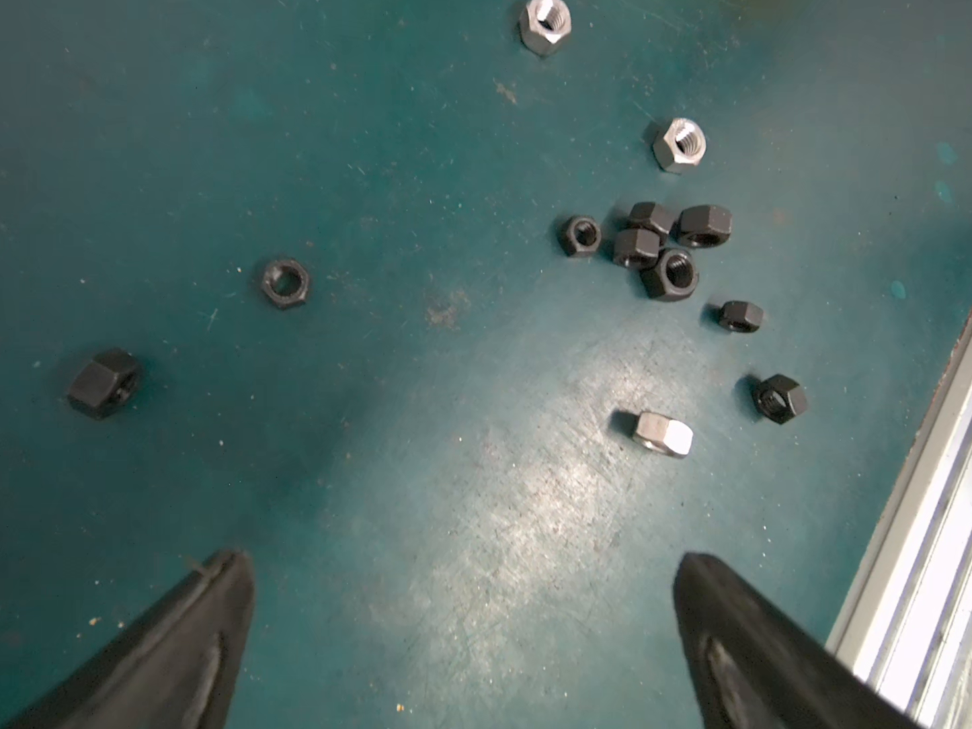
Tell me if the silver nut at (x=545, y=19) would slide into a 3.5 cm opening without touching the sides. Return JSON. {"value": true}
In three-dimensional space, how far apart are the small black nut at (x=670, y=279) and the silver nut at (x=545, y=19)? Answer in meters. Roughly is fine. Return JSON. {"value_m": 0.14}
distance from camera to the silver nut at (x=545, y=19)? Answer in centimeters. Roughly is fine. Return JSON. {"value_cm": 24}
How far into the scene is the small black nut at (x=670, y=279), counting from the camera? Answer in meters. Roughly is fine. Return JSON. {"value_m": 0.23}
